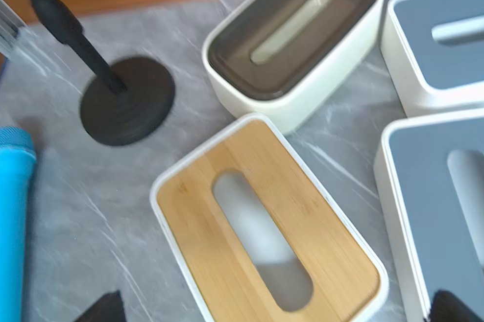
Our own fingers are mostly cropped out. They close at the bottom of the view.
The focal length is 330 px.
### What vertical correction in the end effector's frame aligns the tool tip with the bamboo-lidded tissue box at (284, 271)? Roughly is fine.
12 cm down.

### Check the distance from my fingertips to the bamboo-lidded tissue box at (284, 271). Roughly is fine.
About 17 cm.

